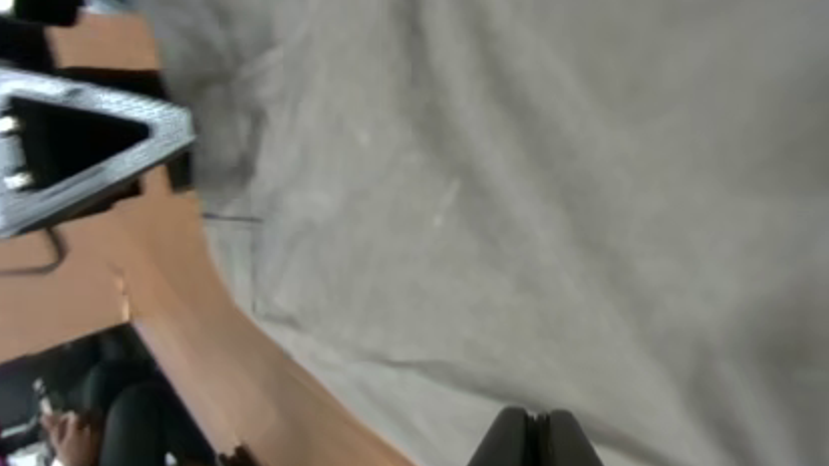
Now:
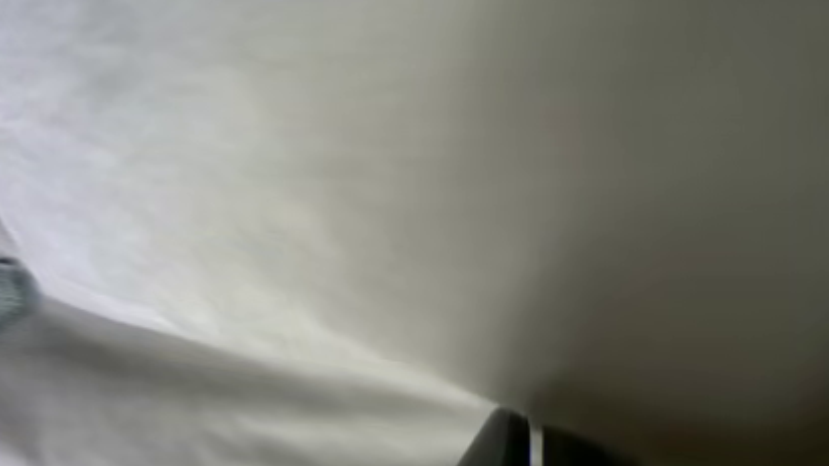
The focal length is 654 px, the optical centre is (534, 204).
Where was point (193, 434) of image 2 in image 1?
[384, 360]
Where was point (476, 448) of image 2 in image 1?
on the gripper
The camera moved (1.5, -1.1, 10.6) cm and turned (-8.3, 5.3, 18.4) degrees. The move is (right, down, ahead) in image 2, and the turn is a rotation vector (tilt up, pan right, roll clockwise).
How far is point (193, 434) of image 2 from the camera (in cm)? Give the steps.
Match in image 1: (384, 360)
Lens distortion: small
Without the rotation = (384, 360) rotated by (8.3, -5.3, -18.4) degrees = (367, 315)
Shift in x = 367 − 193 = 174 px
Pixels from centre = 367 − 534 = -167 px
Depth = (focal length × move right − pixels from centre × move ahead) / shift = (654 × 1.5 − (-167) × 10.6) / 174 = (981 − (-1770.2)) / 174 = 2751.2 / 174 = 15.8 cm
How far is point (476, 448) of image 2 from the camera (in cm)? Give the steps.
Match in image 1: it moves with the camera, so can't triangulate
Depth ≈ 7.8 cm
